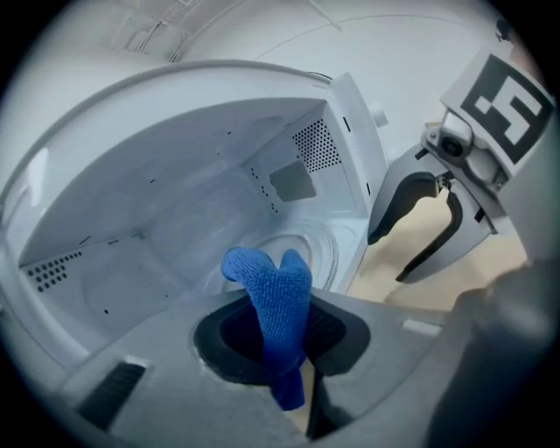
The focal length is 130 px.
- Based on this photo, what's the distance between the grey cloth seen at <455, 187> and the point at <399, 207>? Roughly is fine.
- I'd need a view that shows the grey cloth, and this one doesn't.
